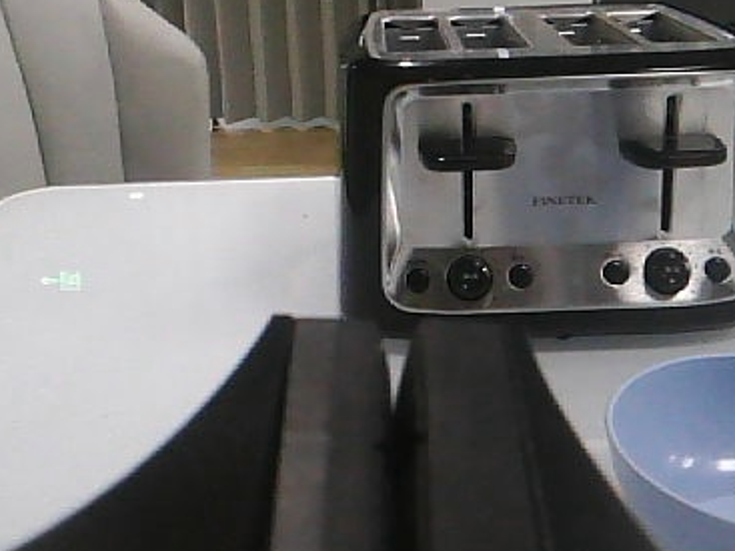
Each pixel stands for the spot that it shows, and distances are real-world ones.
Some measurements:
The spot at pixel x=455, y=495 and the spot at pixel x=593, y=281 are 51 centimeters apart.
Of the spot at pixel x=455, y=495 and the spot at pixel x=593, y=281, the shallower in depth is the spot at pixel x=455, y=495.
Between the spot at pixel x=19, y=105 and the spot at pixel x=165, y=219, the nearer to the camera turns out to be the spot at pixel x=165, y=219.
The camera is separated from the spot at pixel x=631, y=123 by 54 centimeters.
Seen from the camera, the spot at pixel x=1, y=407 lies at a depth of 56 centimeters.
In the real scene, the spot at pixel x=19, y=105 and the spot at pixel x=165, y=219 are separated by 76 centimeters, point to point.
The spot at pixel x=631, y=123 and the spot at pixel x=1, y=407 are 38 centimeters apart.
